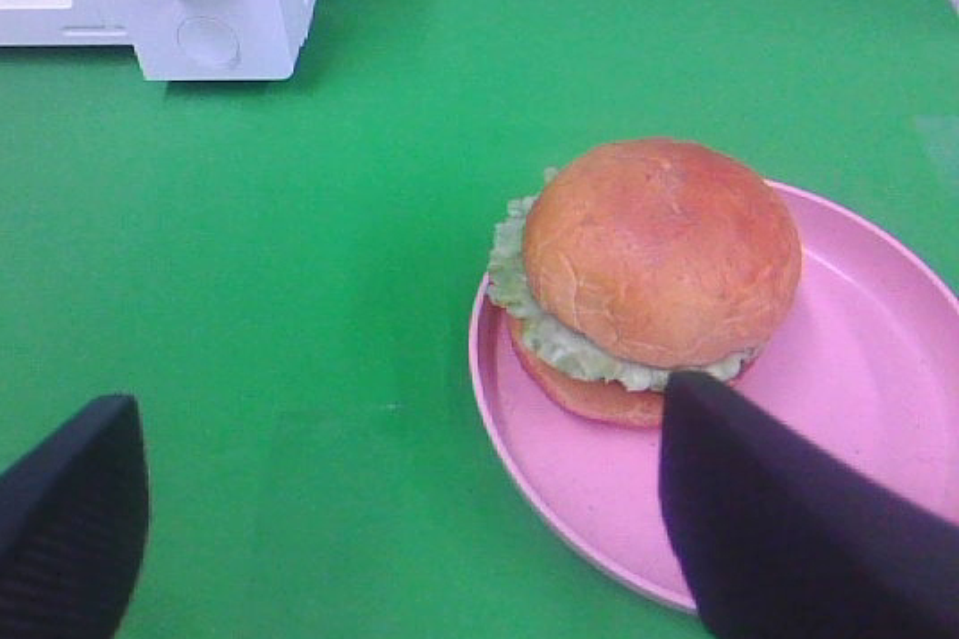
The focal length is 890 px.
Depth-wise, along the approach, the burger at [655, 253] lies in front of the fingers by 20 centimetres.
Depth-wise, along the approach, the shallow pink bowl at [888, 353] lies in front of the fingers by 24 centimetres.
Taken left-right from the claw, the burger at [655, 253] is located 10 centimetres to the right.
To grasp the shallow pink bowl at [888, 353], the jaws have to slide right.
